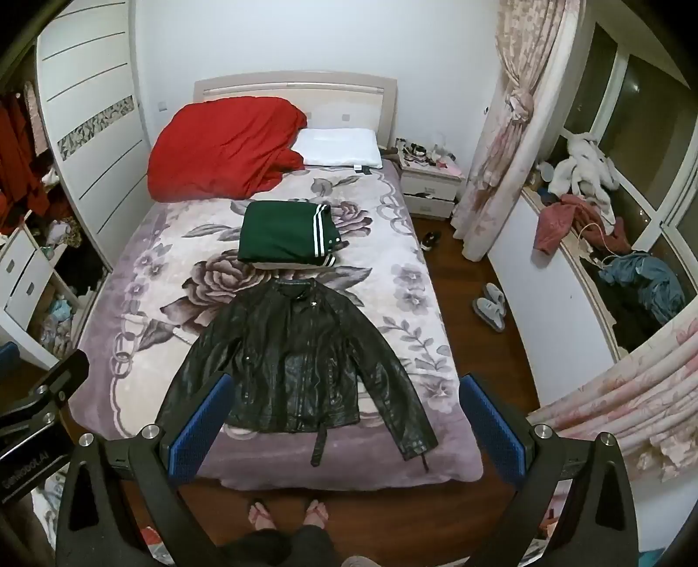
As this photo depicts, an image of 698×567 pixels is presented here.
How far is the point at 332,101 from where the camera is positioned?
5.652ft

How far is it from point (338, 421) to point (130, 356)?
0.918 m

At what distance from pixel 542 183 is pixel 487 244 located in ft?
2.183

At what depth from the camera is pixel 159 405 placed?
0.777m

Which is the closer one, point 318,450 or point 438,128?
point 318,450

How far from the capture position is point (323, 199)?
5.290 feet

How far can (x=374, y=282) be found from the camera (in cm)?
126.6

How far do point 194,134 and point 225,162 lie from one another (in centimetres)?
34.8

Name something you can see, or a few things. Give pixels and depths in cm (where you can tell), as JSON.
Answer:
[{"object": "nightstand", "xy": [430, 183], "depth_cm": 198.9}, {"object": "cluttered window ledge", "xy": [611, 244]}]

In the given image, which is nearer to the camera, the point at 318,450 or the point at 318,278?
the point at 318,450

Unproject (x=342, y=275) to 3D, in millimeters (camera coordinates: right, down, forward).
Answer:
(-20, -80, 1268)

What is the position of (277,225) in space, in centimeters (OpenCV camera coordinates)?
(-31.9, -31.3, 120.1)

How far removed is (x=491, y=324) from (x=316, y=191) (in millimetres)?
1484

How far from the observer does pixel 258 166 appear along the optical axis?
156.9cm

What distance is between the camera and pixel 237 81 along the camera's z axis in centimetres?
148.8

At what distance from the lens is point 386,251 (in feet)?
4.581

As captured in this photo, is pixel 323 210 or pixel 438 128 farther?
pixel 438 128

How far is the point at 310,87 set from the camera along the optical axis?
1.611m
